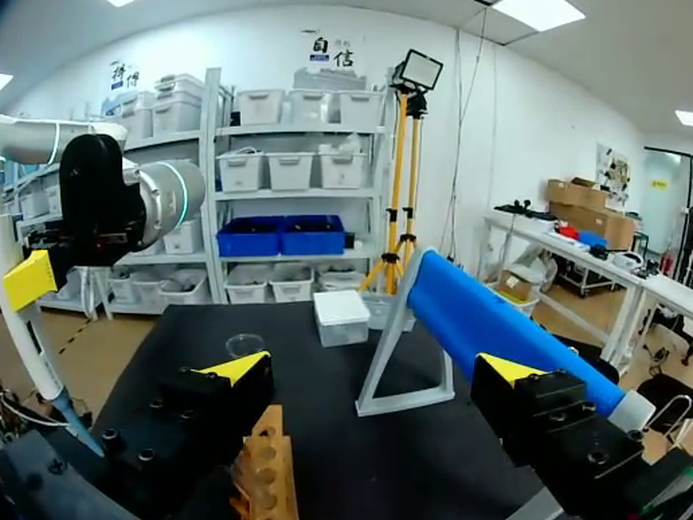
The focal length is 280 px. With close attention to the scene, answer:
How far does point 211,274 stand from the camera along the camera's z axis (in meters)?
1.828

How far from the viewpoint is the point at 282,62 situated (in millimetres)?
1878

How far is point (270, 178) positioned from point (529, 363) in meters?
1.837

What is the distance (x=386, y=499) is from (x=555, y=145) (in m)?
3.647

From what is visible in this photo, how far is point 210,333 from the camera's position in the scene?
0.595m

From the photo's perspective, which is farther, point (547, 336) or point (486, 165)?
point (486, 165)

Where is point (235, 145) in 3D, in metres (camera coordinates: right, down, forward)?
(-0.872, -0.869, 1.949)

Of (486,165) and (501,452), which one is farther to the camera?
(486,165)

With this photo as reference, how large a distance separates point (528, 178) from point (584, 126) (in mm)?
1423

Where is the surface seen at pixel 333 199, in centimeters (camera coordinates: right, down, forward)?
(-11.0, -50.1, 232.2)

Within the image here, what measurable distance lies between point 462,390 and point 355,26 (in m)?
2.655

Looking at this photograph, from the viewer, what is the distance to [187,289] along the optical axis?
191.1 centimetres

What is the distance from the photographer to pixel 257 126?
1.559 meters

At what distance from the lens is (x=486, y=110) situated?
2.247m

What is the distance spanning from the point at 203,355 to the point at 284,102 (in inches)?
69.42

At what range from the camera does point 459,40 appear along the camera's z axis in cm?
196.8

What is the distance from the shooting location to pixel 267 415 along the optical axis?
0.296 meters

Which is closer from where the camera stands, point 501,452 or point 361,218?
point 501,452

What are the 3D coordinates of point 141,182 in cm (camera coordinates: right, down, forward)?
(-21.7, -7.9, 23.1)

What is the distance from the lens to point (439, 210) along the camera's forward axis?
2.496 metres

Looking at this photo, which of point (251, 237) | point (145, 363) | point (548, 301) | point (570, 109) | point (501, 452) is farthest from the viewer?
point (570, 109)

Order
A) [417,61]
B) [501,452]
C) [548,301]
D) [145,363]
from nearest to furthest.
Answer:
[501,452], [145,363], [417,61], [548,301]

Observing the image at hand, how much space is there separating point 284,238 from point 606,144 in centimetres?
449.7
